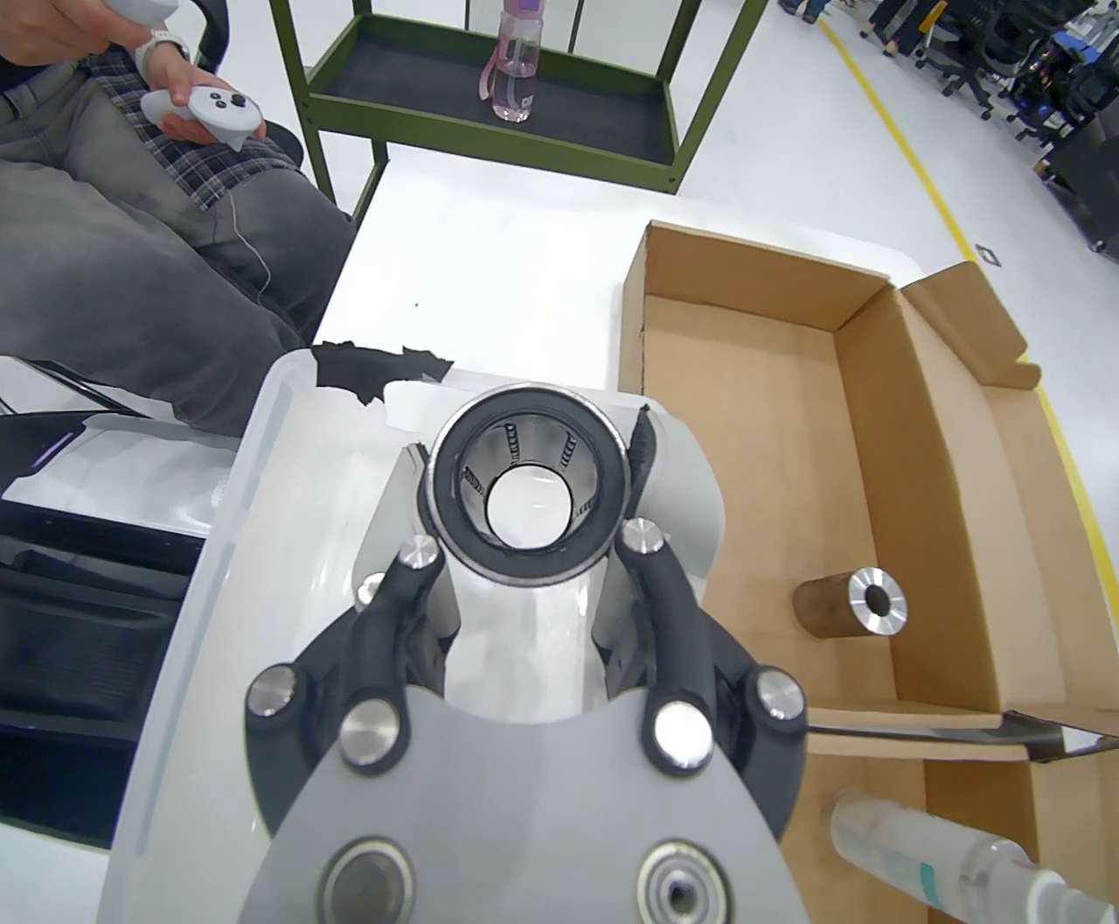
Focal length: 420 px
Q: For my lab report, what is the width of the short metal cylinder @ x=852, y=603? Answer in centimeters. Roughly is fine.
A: 4
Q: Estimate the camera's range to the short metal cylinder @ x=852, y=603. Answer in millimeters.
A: 228
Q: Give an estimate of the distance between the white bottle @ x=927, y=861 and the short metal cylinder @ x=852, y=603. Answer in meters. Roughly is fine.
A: 0.12
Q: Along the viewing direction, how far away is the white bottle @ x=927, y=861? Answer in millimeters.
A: 162
